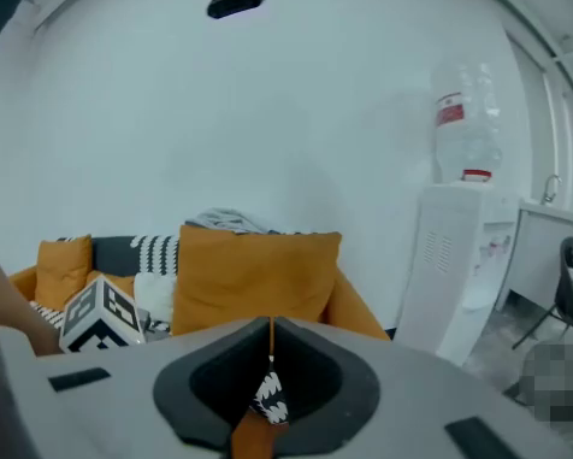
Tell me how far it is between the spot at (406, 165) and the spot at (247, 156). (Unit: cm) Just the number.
63.0
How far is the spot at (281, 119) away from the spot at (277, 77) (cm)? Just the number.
17.4
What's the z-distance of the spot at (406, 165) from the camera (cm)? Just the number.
65.3
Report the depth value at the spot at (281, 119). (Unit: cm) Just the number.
60.1
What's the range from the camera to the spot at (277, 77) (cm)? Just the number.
56.2
